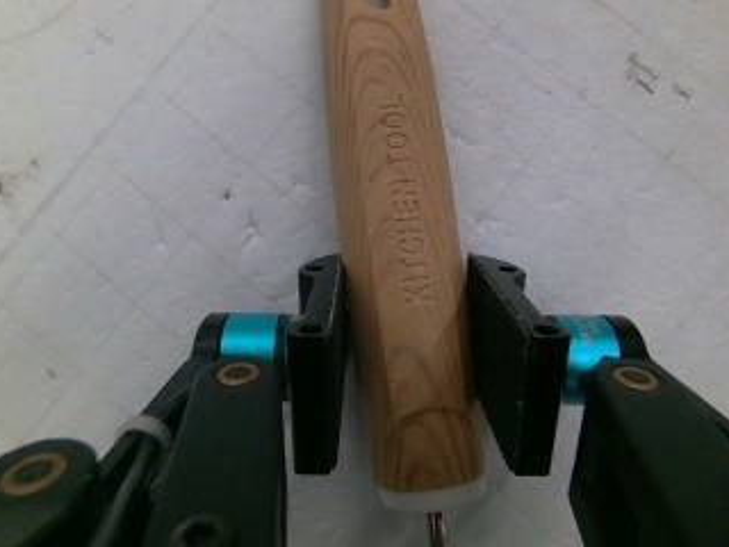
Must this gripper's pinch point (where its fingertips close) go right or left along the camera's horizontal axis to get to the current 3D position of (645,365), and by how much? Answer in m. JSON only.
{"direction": "right", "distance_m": 0.031}

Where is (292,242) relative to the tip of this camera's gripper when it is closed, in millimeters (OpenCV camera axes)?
(-24, -14, -5)

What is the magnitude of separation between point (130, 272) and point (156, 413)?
0.053 m

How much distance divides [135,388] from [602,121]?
11.8 centimetres

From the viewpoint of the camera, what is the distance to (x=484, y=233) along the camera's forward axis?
108mm

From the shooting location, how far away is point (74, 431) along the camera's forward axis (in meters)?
0.107

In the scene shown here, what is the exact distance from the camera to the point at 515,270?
0.289 feet

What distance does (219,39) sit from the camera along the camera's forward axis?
0.111 metres

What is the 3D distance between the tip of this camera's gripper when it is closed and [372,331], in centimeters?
3.2

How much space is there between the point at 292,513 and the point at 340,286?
5.4 centimetres

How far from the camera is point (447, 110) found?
0.110 m

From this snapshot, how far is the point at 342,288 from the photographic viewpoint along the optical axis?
0.285 ft

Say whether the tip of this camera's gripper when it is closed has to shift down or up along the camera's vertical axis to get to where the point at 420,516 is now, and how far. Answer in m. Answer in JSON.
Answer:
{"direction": "down", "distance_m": 0.044}

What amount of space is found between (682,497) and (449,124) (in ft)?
0.274

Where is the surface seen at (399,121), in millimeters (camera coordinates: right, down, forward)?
(6, -26, 84)

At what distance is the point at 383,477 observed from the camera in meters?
0.081

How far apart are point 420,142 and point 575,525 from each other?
86 millimetres

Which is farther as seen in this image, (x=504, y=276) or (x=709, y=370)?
(x=709, y=370)

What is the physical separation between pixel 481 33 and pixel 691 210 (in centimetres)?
6.0

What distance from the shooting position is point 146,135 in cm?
11.0

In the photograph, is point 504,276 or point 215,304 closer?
point 504,276

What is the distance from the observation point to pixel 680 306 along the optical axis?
0.350ft

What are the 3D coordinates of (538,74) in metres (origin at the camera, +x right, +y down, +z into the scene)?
(0.039, -0.044, 0.110)

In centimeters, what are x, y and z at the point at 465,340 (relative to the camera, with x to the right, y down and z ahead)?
(1.7, 1.1, 8.4)
